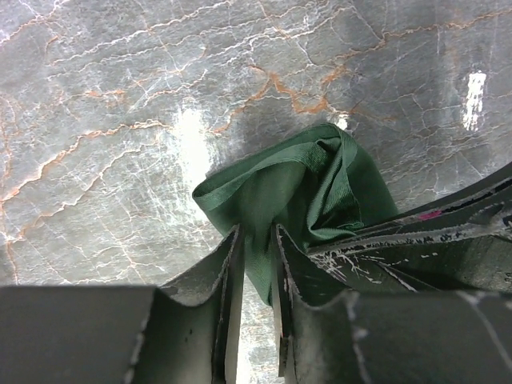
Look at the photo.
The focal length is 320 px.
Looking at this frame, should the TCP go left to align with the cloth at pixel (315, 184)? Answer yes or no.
no
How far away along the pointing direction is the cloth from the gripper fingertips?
The cloth is 16 mm ahead.
